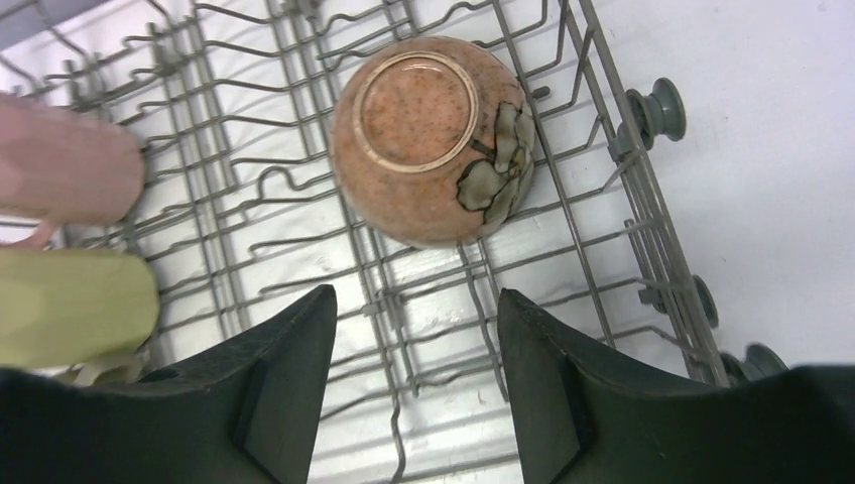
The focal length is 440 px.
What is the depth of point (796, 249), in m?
0.250
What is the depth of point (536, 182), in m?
0.283
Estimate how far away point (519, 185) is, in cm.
24.4
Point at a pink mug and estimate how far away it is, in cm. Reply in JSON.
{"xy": [73, 171], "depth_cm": 28.7}
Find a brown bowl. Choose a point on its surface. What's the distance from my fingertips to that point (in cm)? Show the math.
Where the fingertips would meet: pixel (415, 295), depth ≈ 14.9 cm
Brown bowl: pixel (432, 123), depth ≈ 22.7 cm
Ahead = object depth - fingertip depth = 22.7 - 14.9 = 7.8 cm
Right of the fingertips ≈ 0.7 cm
Down from the fingertips ≈ -7.9 cm
Distance = √(ahead² + right² + down²) = √(7.8² + 0.7² + (-7.9)²) = 11.1 cm
